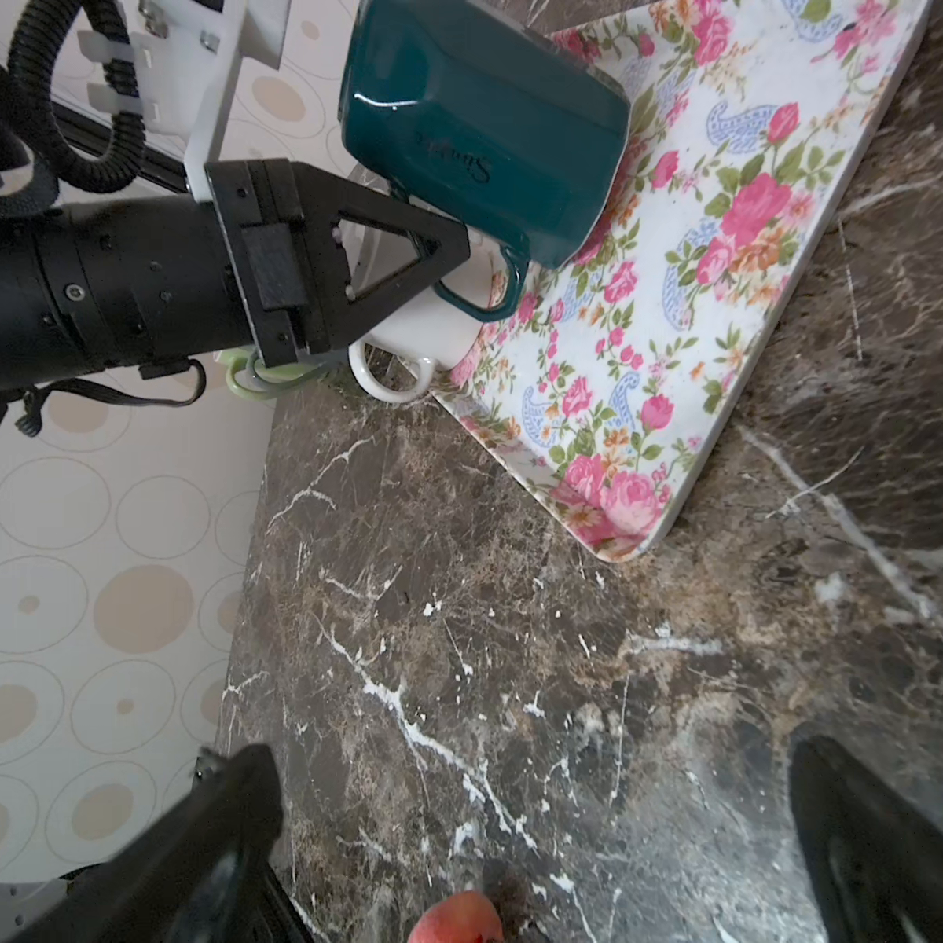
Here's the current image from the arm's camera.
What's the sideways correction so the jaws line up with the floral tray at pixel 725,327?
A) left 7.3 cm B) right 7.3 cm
B) right 7.3 cm
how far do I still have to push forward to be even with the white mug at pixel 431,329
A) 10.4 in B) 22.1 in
A) 10.4 in
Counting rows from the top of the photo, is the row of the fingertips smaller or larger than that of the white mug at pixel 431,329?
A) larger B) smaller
A) larger
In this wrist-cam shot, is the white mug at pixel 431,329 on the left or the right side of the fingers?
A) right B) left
B) left
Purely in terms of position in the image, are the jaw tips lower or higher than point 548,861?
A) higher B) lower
A) higher
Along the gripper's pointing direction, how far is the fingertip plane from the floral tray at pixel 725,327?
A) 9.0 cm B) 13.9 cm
B) 13.9 cm
